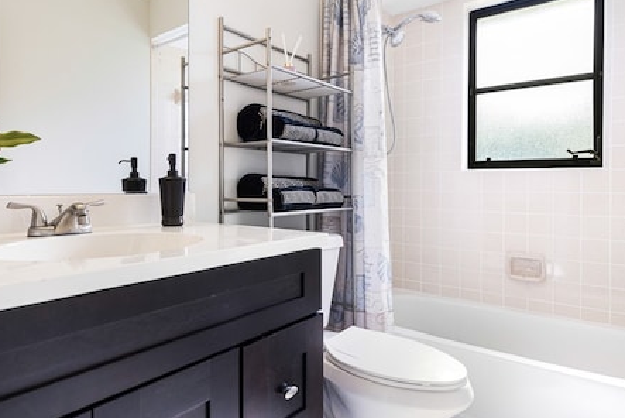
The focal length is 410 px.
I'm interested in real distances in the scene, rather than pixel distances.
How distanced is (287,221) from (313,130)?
0.51 meters

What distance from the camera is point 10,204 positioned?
3.07 ft

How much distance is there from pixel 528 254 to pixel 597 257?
0.29 meters

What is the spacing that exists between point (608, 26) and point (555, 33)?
25 cm

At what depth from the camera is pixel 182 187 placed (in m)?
1.24

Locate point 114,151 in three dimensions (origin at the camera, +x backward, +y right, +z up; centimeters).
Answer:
(-120, -61, 18)

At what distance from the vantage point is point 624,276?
7.03 feet

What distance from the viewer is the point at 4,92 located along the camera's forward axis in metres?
0.94

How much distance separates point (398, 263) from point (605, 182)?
1.17 meters

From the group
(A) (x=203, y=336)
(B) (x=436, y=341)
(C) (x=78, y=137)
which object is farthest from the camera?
(B) (x=436, y=341)

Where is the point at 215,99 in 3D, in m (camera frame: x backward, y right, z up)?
(-1.54, -0.38, 0.42)

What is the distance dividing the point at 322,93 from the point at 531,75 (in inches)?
50.9

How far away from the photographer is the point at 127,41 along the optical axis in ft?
3.98

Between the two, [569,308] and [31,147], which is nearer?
[31,147]

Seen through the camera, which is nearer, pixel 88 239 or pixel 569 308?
pixel 88 239

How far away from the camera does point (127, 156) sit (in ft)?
4.04

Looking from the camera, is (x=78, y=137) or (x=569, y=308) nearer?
(x=78, y=137)

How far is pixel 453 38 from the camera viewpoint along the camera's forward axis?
2.51 meters

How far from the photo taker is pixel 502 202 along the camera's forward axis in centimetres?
242

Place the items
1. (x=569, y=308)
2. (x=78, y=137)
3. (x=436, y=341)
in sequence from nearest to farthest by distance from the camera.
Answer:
(x=78, y=137)
(x=436, y=341)
(x=569, y=308)

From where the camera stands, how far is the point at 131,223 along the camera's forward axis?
4.15 feet

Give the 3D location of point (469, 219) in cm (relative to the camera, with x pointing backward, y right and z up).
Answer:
(-251, 91, -6)

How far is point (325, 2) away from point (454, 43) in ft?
2.97
